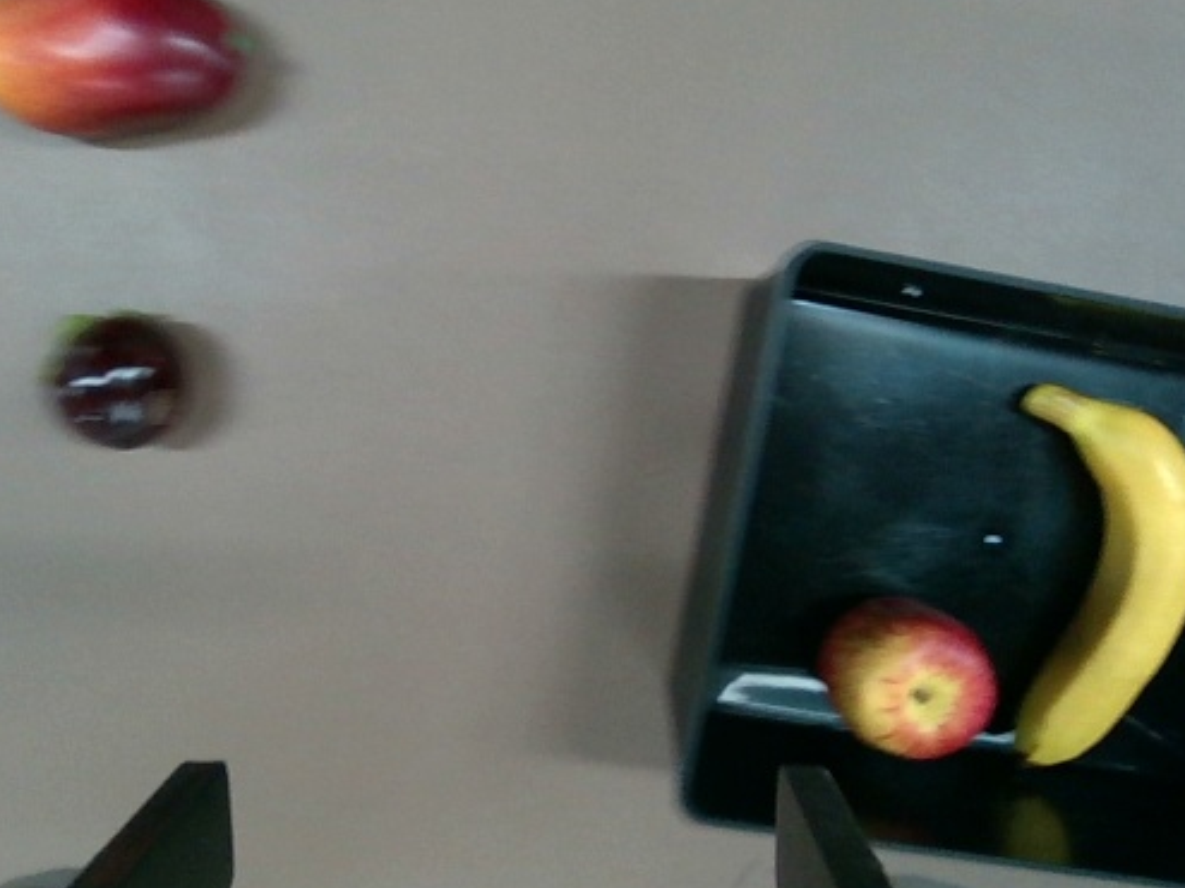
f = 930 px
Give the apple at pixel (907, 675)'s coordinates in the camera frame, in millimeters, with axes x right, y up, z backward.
(155, -95, -415)
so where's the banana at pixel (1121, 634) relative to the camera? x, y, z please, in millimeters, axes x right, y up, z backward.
(269, -82, -443)
